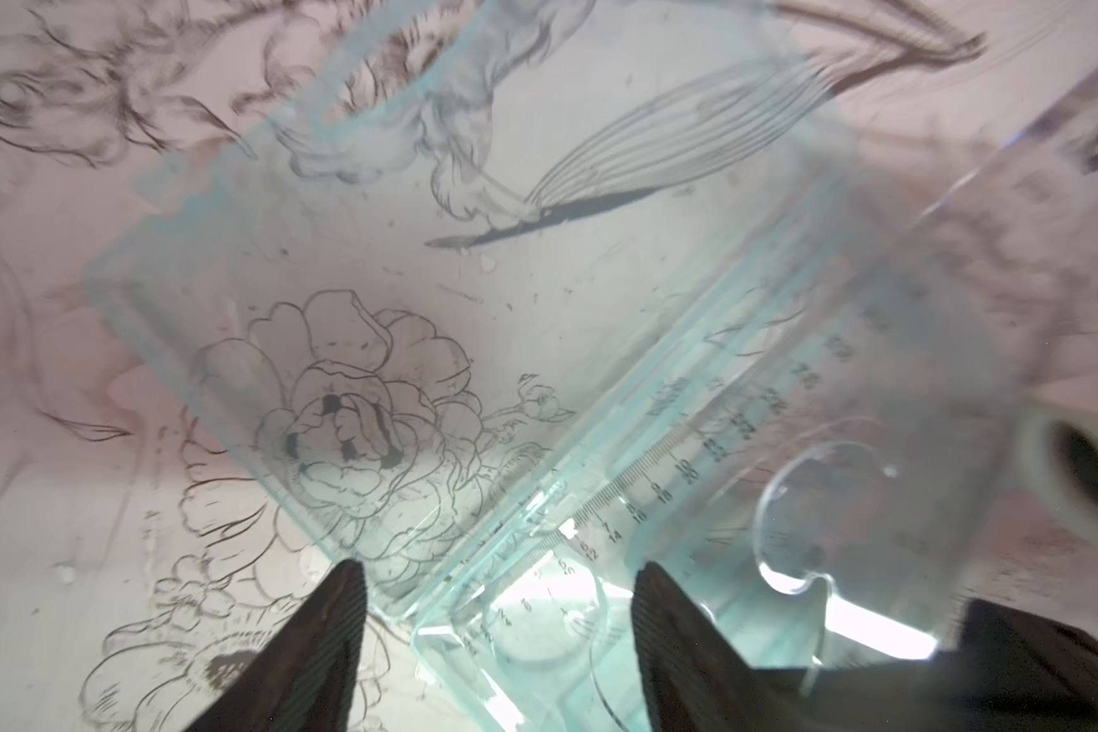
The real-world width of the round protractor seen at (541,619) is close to 0.047 metres.
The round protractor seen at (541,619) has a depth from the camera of 0.164 metres.
